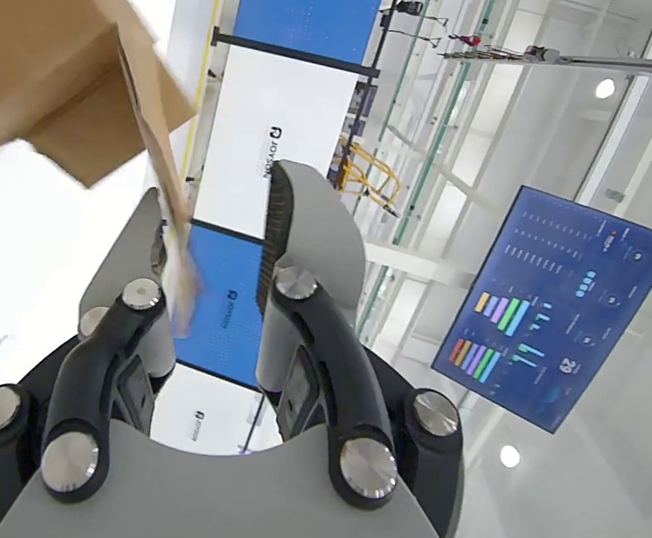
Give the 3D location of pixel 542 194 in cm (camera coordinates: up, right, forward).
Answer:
(52.5, 149.0, 314.5)

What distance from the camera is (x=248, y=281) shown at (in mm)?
3222

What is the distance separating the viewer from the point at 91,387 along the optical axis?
0.066 meters

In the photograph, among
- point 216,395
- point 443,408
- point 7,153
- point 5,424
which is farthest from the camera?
point 216,395

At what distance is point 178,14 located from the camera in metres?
1.709

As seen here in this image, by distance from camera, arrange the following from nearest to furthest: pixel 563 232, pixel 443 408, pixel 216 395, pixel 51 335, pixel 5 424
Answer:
pixel 5 424
pixel 443 408
pixel 51 335
pixel 563 232
pixel 216 395

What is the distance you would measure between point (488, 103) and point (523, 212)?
239.5 cm

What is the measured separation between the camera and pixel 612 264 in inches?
130.94

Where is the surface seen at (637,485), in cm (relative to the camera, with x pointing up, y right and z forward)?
(-168.0, 242.3, 392.1)

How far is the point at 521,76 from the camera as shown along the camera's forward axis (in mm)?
4884

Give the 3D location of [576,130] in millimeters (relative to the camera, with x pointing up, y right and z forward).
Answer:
(1393, 2510, 4440)

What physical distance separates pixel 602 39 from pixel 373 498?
18.252 ft

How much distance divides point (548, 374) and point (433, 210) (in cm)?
192.1

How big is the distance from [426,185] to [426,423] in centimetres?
526.1

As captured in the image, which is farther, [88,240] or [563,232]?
[563,232]

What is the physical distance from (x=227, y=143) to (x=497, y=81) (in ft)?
12.324

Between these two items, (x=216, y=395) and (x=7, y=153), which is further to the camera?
(x=216, y=395)

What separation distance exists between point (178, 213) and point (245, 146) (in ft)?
9.321

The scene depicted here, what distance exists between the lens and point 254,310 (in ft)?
10.903

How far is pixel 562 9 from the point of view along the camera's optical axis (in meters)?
4.375

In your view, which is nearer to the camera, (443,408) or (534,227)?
(443,408)

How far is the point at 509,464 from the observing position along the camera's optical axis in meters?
5.177

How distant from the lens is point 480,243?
4.589 metres
